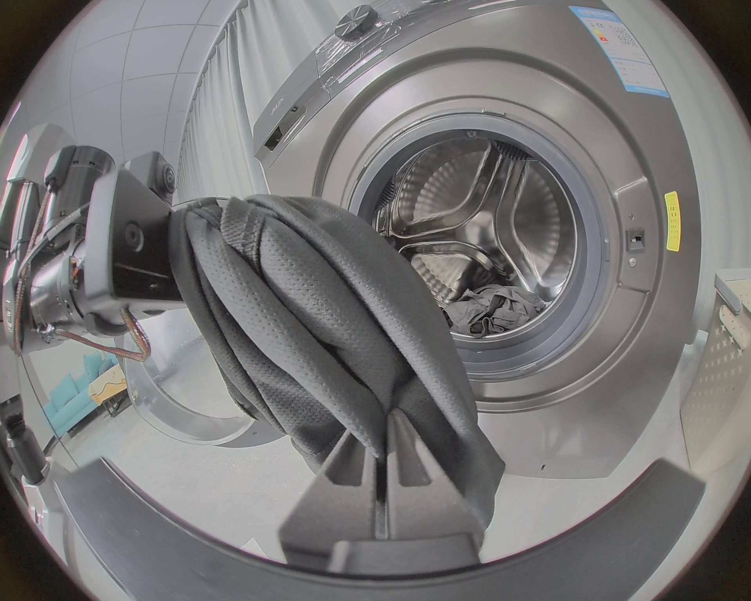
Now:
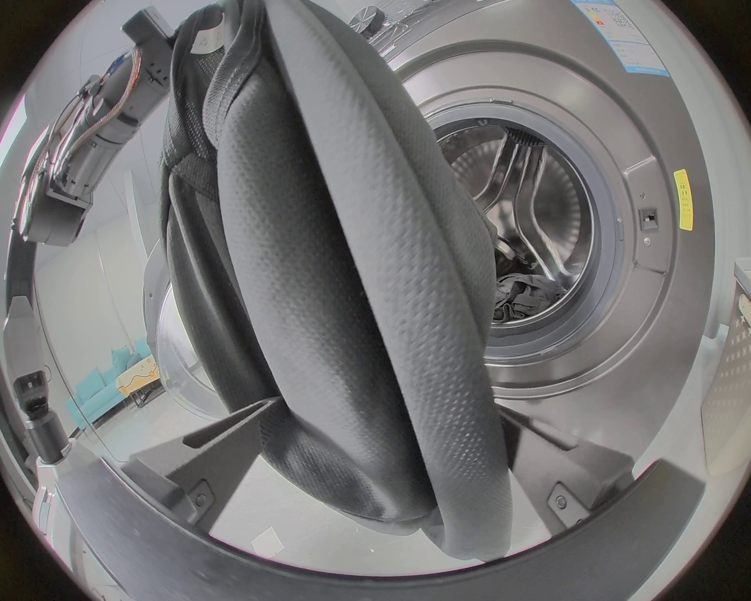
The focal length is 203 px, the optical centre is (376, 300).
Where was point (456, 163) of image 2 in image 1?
[437, 173]
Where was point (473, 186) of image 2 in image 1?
[453, 195]
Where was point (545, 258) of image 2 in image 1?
[523, 269]
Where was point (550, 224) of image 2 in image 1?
[529, 235]
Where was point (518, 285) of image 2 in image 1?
[498, 298]
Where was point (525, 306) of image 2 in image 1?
[504, 320]
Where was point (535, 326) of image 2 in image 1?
[515, 341]
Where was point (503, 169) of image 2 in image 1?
[485, 180]
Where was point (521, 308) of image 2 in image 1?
[501, 323]
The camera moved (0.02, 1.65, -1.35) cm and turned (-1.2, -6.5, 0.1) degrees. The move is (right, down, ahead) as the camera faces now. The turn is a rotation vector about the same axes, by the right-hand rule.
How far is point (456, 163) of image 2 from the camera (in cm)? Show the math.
In image 1: (437, 173)
Lens distortion: too large to triangulate
Depth ≈ 43.5 cm
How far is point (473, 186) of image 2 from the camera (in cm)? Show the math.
In image 1: (453, 195)
Lens distortion: too large to triangulate
Depth ≈ 42.2 cm
